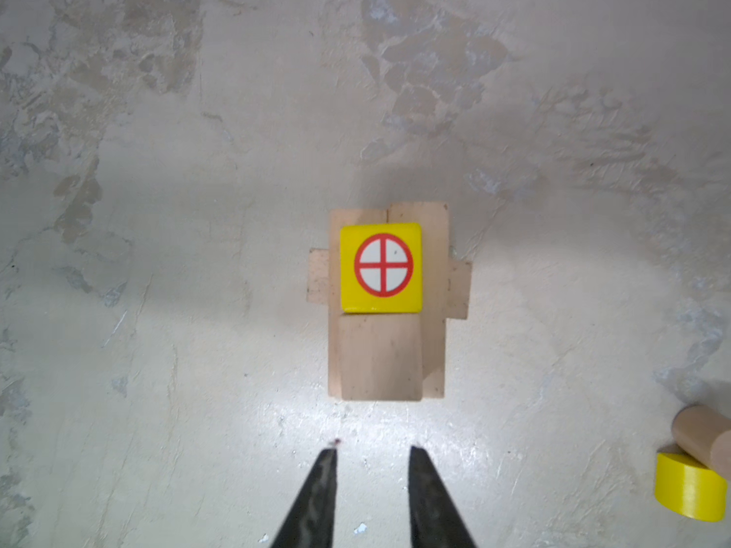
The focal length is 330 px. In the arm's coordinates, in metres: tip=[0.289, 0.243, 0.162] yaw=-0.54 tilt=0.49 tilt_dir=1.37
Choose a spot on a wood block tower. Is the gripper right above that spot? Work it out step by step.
Wood block tower: pixel (379, 361)
Where the gripper would land: (405, 358)
Gap right in the image ≈ -0.001 m
Gap up in the image ≈ 0.025 m
Image right, in the arm's axes = (cos(yaw), sin(yaw)) = (cos(-0.54), sin(-0.54)) = (0.858, -0.514)
Image up, in the arm's axes = (-sin(yaw), cos(yaw)) = (0.514, 0.858)
Move = gap right · image right + gap up · image up = -0.001 · (0.858, -0.514) + 0.025 · (0.514, 0.858) = (0.012, 0.022) m
Goal = tip + move = (0.289, 0.243) + (0.012, 0.022) = (0.301, 0.265) m
Length of the move = √(0.012² + 0.022²) = 0.025 m
Lined up (within 0.02 m)? 0.025 ≥ 0.02, so no
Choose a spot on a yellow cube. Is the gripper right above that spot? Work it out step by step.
Yellow cube: pixel (380, 267)
Where the gripper would land: (405, 358)
Gap right in the image ≈ 0.000 m
Gap up in the image ≈ 0.056 m
Image right, in the arm's axes = (cos(yaw), sin(yaw)) = (cos(-0.54), sin(-0.54)) = (0.858, -0.514)
Image up, in the arm's axes = (-sin(yaw), cos(yaw)) = (0.514, 0.858)
Move = gap right · image right + gap up · image up = 0.000 · (0.858, -0.514) + 0.056 · (0.514, 0.858) = (0.029, 0.048) m
Goal = tip + move = (0.289, 0.243) + (0.029, 0.048) = (0.318, 0.291) m
Length of the move = √(0.029² + 0.048²) = 0.056 m
Lined up (within 0.02 m)? 0.056 ≥ 0.02, so no
